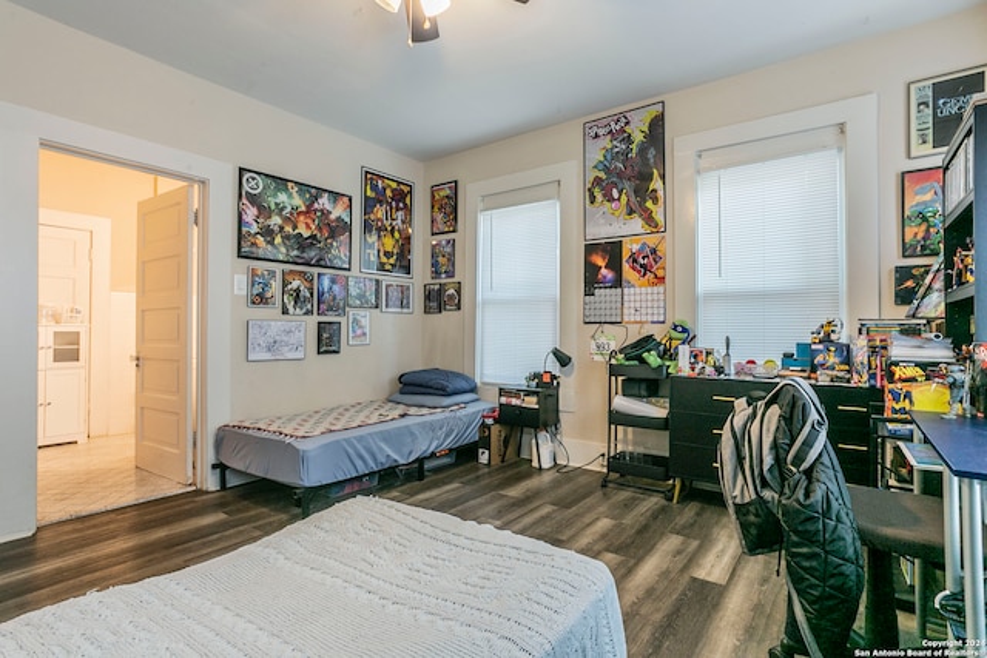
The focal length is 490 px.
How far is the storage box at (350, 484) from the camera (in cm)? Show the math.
Edges: (327, 493), (379, 478)
Physical size ≈ 37.2 cm
Size in pixels = √((379 - 327)² + (493 - 478)²) = 54 px
Depth = focal length · physical size / size in pixels = 490 · 37.2 / 54 = 337.6 cm
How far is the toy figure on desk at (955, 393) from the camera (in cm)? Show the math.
Edges: (956, 364), (956, 415)
Physical size ≈ 19.1 cm
Size in pixels = 415 - 364 = 51 px
Depth = focal length · physical size / size in pixels = 490 · 19.1 / 51 = 183.5 cm
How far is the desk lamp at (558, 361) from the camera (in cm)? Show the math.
Edges: (553, 346), (553, 386)
Physical size ≈ 34.3 cm
Size in pixels = 386 - 346 = 40 px
Depth = focal length · physical size / size in pixels = 490 · 34.3 / 40 = 420.2 cm
